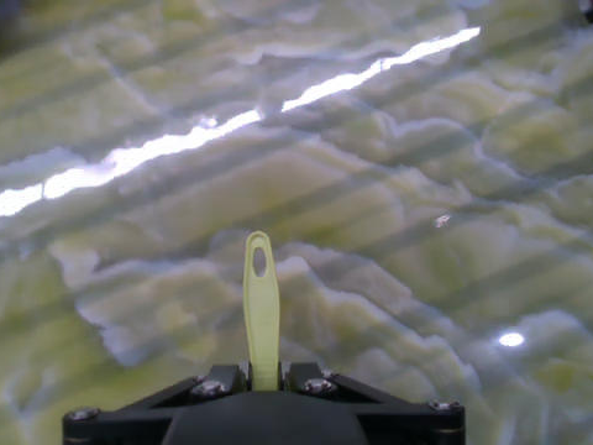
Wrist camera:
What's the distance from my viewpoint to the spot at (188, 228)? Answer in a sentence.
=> From the lens, the spot at (188, 228) is about 12.0 in away.
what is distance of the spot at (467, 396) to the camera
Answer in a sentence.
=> Measured from the camera, the spot at (467, 396) is 11.1 in away.
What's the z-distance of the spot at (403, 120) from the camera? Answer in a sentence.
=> The distance from the camera to the spot at (403, 120) comes out to 12.8 in.
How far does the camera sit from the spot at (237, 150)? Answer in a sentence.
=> The distance from the camera to the spot at (237, 150) comes out to 12.5 in.
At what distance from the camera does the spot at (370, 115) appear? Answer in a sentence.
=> From where the picture was taken, the spot at (370, 115) is about 12.8 in away.
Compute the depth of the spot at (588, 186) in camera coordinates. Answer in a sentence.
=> In this image, the depth of the spot at (588, 186) is roughly 12.4 in.
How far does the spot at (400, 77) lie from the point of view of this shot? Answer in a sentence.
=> The camera is separated from the spot at (400, 77) by 13.0 in.
